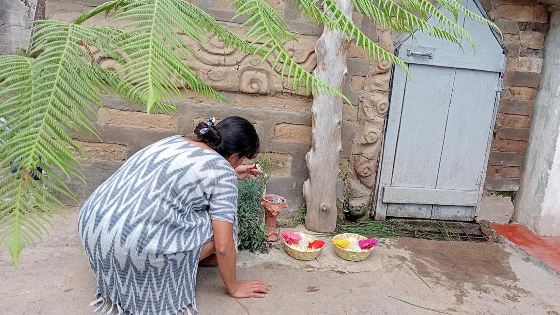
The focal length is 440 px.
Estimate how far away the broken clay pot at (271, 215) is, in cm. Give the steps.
Edge pixels: (271, 193), (276, 241)
Real size: about 33.9 cm
Size in pixels = sqrt((276 - 271)^2 + (241 - 193)^2) = 48 px
Distance from the camera = focal length * real size / size in pixels = 440 * 33.9 / 48 = 310.8 cm
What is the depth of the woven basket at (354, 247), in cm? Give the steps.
Edge pixels: (332, 239), (376, 246)
Real size: about 30.0 cm
Size in pixels = sqrt((376 - 332)^2 + (246 - 239)^2) = 45 px
Distance from the camera = focal length * real size / size in pixels = 440 * 30.0 / 45 = 293.3 cm
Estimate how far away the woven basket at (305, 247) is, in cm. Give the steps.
Edge pixels: (281, 235), (324, 245)
Real size: about 29.9 cm
Size in pixels = sqrt((324 - 281)^2 + (245 - 235)^2) = 44 px
Distance from the camera = focal length * real size / size in pixels = 440 * 29.9 / 44 = 299.0 cm
